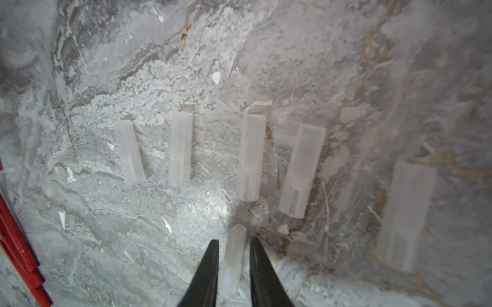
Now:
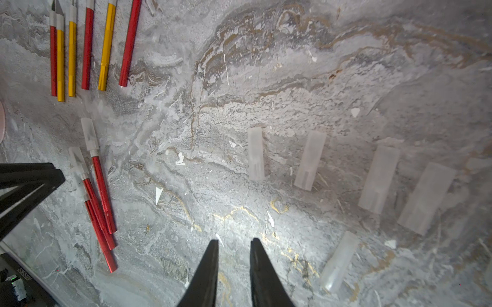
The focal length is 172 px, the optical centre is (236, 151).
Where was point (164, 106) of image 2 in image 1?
[38, 116]
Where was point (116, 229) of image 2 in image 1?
[38, 263]
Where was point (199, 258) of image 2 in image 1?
[117, 279]
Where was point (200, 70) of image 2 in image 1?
[57, 63]
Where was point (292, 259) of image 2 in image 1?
[197, 265]
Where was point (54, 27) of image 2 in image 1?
out of view
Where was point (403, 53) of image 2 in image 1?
out of view
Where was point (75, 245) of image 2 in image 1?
[12, 287]
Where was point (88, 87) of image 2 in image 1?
out of view
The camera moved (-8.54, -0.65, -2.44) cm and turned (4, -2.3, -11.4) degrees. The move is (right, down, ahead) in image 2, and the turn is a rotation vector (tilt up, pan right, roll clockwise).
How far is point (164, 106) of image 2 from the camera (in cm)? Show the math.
Match in image 1: (38, 116)
Lens distortion: small
Corrected for the turn = (38, 116) rotated by (-4, 2.3, 11.4) degrees = (66, 94)
Disparity in x = 66 - 164 = -98 px
Pixels from centre = 66 - 236 = -170 px
Depth = (focal length * move right - pixels from centre * move ahead) / disparity = (172 * (-8.54) - (-170) * (-2.44)) / (-98) = (-1468.88 - 414.8) / (-98) = -1883.68 / (-98) = 19.2 cm
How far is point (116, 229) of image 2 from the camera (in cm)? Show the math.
Match in image 1: (38, 263)
Lens distortion: small, but non-square pixels can throw off triangulation
Depth by eye ≈ 22.7 cm
